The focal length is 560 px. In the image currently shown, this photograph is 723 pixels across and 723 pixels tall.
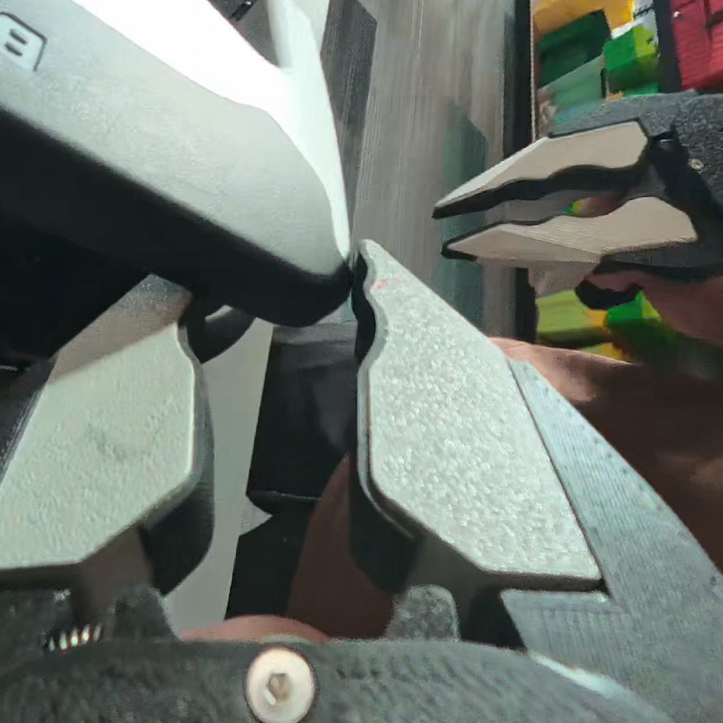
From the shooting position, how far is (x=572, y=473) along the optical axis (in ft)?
0.266

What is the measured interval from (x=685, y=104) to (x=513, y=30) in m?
3.106

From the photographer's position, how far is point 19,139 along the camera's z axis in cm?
7.2

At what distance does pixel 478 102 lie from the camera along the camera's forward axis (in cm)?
240.4

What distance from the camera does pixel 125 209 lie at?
3.41 inches

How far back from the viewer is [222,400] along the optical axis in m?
0.249

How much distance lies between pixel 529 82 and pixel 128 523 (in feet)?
10.121

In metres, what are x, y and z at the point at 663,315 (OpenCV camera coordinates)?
(0.170, -0.032, 0.352)

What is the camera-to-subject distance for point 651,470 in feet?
0.901

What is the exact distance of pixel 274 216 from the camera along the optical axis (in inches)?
4.29

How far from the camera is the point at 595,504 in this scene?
0.255ft

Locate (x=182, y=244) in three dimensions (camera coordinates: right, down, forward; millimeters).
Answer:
(-33, -22, 97)

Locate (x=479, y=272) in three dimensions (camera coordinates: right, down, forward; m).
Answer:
(0.433, -0.370, 2.221)

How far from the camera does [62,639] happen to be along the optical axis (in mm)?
60
